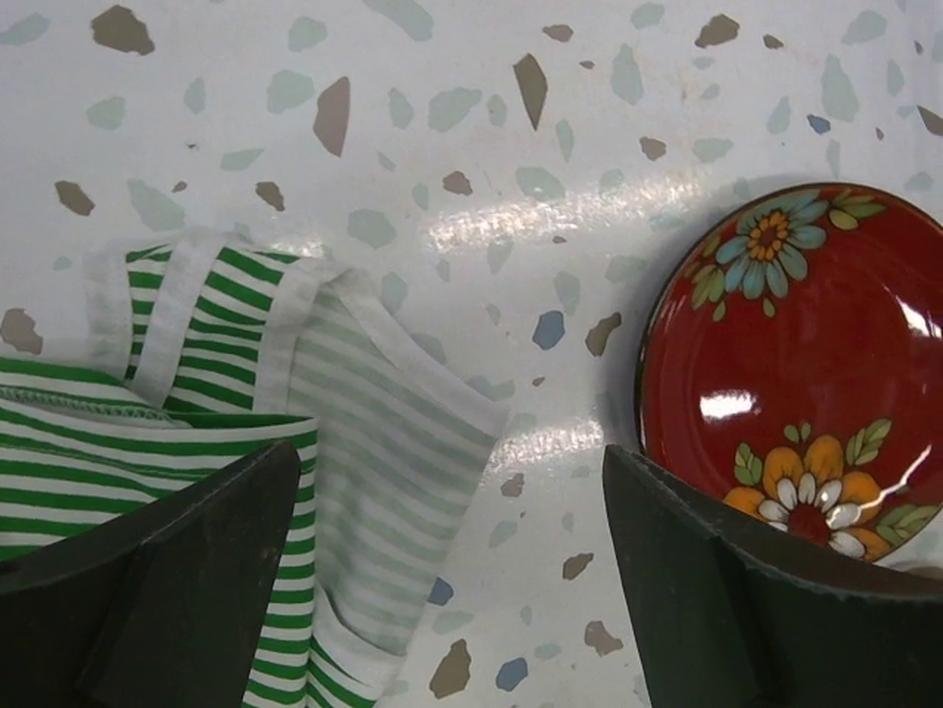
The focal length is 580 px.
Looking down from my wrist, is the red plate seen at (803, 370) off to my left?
no

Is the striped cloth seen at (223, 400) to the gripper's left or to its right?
left

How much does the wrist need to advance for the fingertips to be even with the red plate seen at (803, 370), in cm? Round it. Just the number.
7

